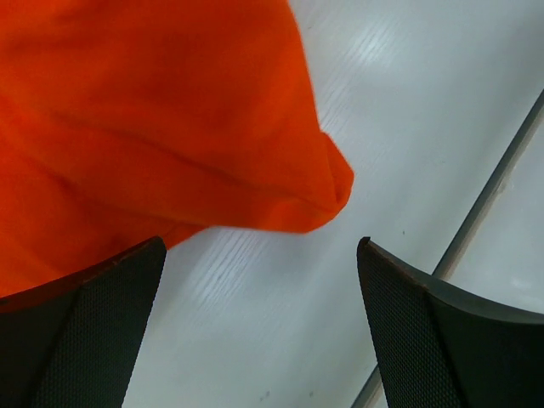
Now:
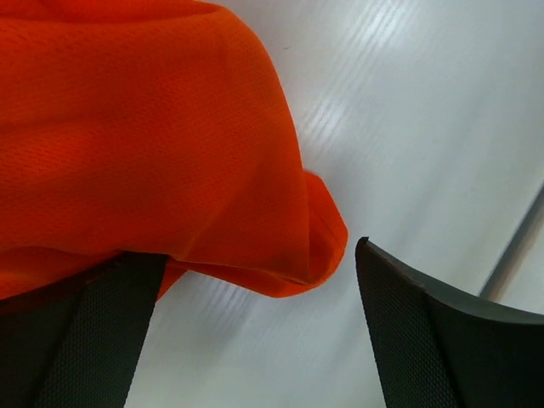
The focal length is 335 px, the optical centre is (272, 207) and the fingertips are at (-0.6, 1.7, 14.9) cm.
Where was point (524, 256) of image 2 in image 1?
[480, 223]
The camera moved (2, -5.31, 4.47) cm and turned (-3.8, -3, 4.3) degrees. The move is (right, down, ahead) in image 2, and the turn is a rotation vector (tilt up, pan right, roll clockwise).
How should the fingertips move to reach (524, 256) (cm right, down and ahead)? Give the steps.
Match in image 1: (480, 223)
Lens distortion: small
Corrected for the turn = (480, 223) rotated by (3.8, 3, -4.3) degrees = (505, 184)
Parallax in y = 184 - 256 = -72 px
Pixels from centre = 184 - 207 = -23 px
Depth = (focal length * move down - pixels from centre * move ahead) / parallax = (335 * (-5.31) - (-23) * 4.47) / (-72) = (-1778.85 - (-102.81)) / (-72) = -1676.04 / (-72) = 23.3 cm
Right of the camera ≈ 17.8 cm
Down from the camera ≈ 3.5 cm
From the fingertips = (right, down, depth) - fingertips = (17.8, 3.5, 23.3) - (-0.6, 1.7, 14.9) = (18.4, 1.8, 8.4) cm
Would the fingertips close on that exact spot? no
